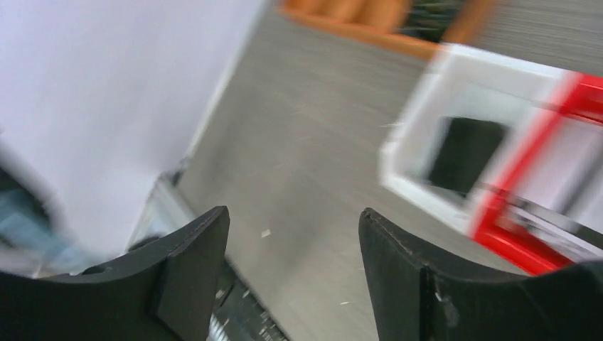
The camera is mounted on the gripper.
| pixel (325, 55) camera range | 55.0cm |
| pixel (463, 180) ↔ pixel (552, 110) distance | 11.1cm |
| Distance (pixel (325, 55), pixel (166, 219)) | 55.2cm |
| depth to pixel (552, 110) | 27.6cm |
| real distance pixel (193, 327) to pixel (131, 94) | 72.3cm |
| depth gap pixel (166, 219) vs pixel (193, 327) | 67.9cm |
